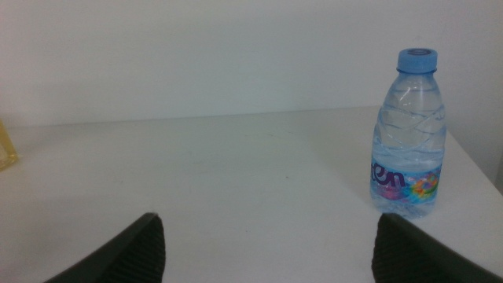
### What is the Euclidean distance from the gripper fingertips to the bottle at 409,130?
approx. 24cm

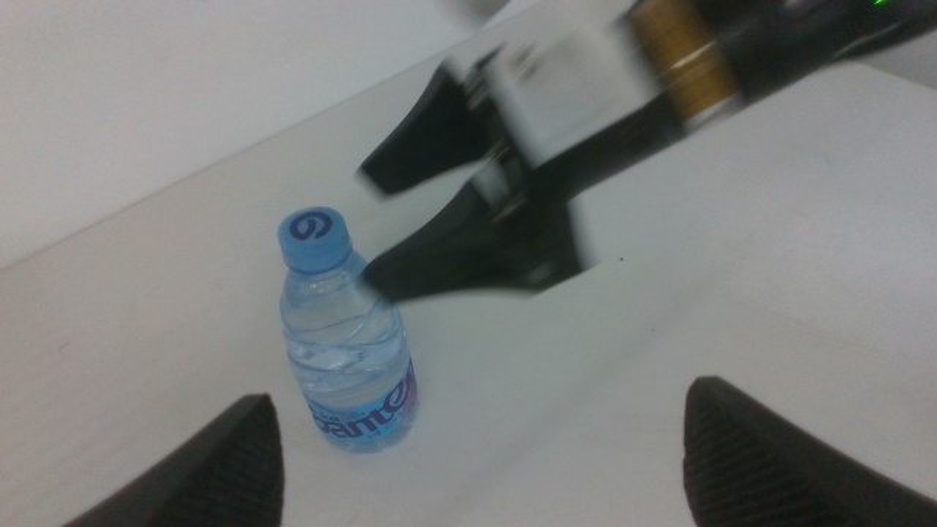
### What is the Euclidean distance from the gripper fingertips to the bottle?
approx. 20cm

